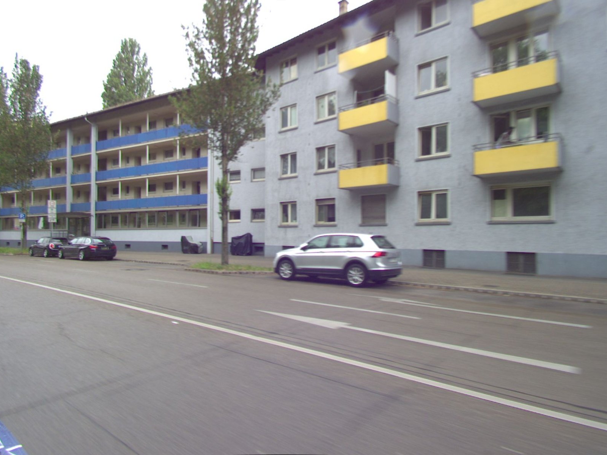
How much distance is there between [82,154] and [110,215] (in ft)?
22.8

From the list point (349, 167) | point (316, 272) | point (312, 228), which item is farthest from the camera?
point (312, 228)

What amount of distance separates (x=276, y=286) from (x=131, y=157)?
2678 centimetres

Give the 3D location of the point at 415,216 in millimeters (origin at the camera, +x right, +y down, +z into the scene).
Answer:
(4849, -477, 16751)

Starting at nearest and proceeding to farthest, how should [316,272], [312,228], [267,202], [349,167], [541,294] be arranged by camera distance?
1. [541,294]
2. [316,272]
3. [349,167]
4. [312,228]
5. [267,202]

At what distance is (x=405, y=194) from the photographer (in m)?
17.1

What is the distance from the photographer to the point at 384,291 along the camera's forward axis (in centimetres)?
1098

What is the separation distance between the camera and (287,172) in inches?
875

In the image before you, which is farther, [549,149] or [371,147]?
[371,147]

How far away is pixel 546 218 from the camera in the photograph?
13836 millimetres

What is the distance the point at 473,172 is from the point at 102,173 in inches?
1198

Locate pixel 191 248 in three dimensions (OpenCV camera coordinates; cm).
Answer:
(-793, 148, 2640)

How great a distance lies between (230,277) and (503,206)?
35.1ft

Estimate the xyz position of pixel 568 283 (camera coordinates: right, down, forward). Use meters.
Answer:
(8.10, 1.66, 12.04)

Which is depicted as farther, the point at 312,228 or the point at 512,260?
the point at 312,228

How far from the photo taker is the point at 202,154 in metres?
29.0

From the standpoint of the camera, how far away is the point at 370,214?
18.3 meters

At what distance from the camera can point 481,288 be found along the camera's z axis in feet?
36.9

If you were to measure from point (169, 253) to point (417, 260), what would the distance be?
63.5ft

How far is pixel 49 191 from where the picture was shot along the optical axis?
1463 inches

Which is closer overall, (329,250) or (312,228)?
(329,250)

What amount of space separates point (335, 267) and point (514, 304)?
476 centimetres

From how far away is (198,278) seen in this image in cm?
1367
